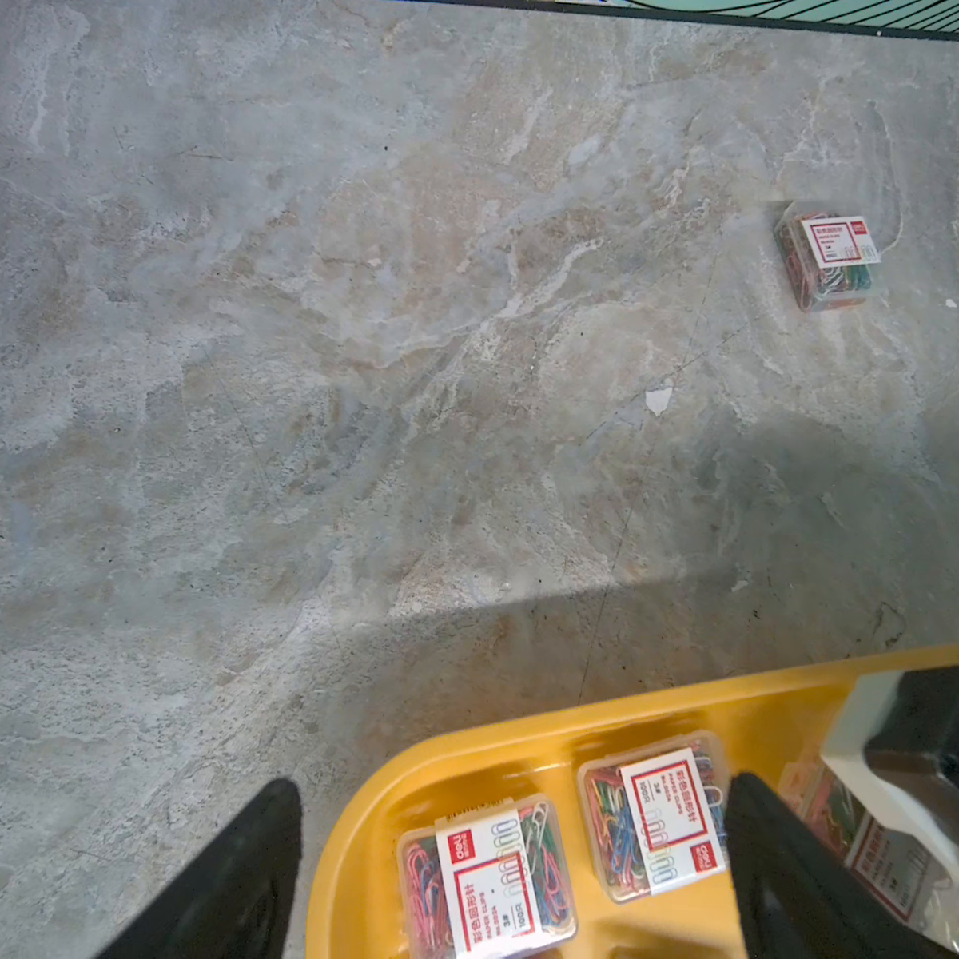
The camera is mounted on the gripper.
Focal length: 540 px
Prompt: In the tool frame, where vertically is the red label @ (460, 844) compared with the gripper's line of pointing?
Response: down by 5.2 inches

Prompt: Compute the distance along the gripper's forward axis from the finger tips to the red label @ (460, 844).
Response: 2.9 inches

Prompt: Right or left: which way to slide the gripper toward the red label @ (460, 844)?
Response: left

